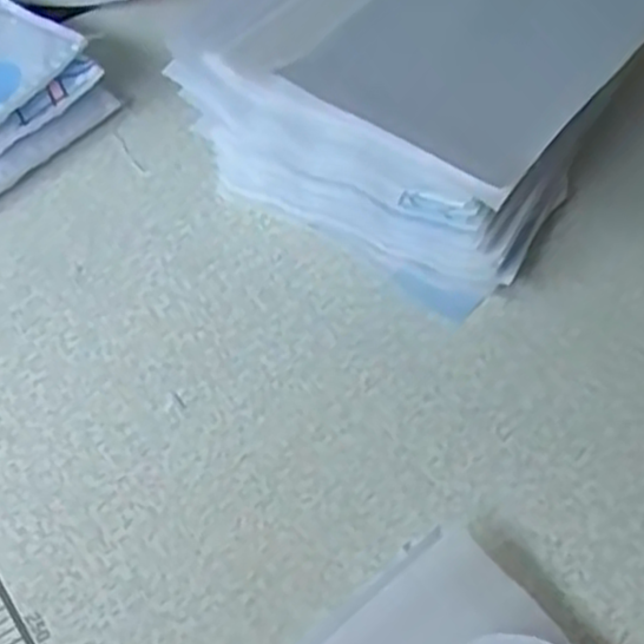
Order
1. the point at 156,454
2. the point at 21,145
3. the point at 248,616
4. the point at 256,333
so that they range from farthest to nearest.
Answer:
the point at 21,145 → the point at 256,333 → the point at 156,454 → the point at 248,616

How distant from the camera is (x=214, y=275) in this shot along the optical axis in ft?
1.477

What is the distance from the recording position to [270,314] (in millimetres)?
436

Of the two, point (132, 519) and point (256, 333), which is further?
point (256, 333)

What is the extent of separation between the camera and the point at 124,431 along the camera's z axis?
1.298 ft

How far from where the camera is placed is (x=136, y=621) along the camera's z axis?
1.132 ft

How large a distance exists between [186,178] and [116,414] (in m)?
0.152

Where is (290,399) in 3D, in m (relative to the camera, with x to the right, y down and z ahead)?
(-0.014, 0.035, 0.406)

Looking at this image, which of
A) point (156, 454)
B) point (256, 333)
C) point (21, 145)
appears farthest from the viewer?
point (21, 145)

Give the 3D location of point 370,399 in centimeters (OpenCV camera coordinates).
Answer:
(2.2, 3.4, 40.6)

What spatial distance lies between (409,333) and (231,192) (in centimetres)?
12.7

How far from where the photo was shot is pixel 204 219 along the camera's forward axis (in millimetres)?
471

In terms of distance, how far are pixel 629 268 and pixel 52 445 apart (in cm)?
28.7

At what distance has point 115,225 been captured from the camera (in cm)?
47.2

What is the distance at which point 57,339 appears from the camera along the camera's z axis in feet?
1.396

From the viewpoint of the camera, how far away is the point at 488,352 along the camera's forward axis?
1.373ft

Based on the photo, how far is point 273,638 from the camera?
0.339 m

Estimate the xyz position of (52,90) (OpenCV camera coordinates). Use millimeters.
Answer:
(-150, -129, 497)

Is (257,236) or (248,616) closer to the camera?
(248,616)

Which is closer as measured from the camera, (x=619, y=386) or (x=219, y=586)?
(x=219, y=586)

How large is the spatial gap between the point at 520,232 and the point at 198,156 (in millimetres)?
179

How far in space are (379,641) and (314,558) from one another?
1.79 inches

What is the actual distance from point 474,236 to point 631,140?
0.144 m
